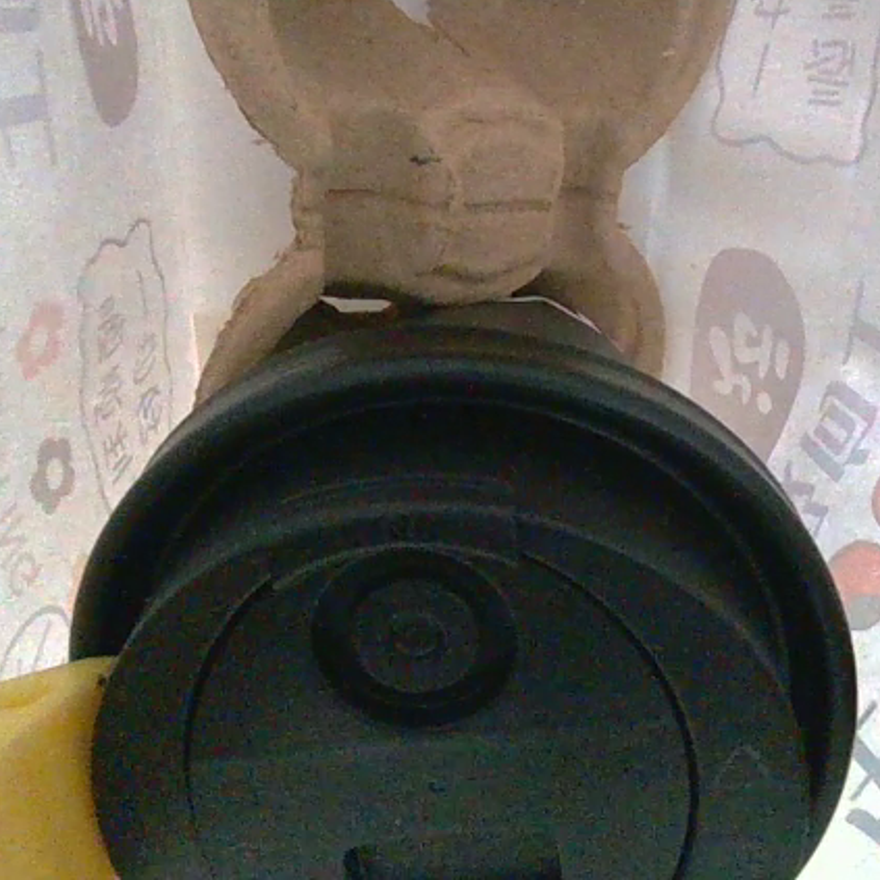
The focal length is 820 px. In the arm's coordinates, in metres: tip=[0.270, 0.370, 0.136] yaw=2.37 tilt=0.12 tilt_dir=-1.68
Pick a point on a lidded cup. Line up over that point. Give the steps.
Lidded cup: pixel (469, 610)
Going straight down, the gripper lands at: (521, 689)
Error right in the image ≈ -0.004 m
Error up in the image ≈ 0.018 m
Image right, in the arm's axes = (cos(yaw), sin(yaw)) = (cos(2.37), sin(2.37)) = (-0.717, 0.697)
Image up, in the arm's axes = (-sin(yaw), cos(yaw)) = (-0.697, -0.717)
Move = error right × image right + error up × image up = -0.004 × (-0.717, 0.697) + 0.018 × (-0.697, -0.717) = (-0.010, -0.016) m
Goal = tip + move = (0.270, 0.370) + (-0.010, -0.016) = (0.260, 0.354) m
Distance to move = √((-0.010)² + (-0.016)²) = 0.019 m
Lined up already (within 0.02 m)? 0.019 < 0.02, so yes
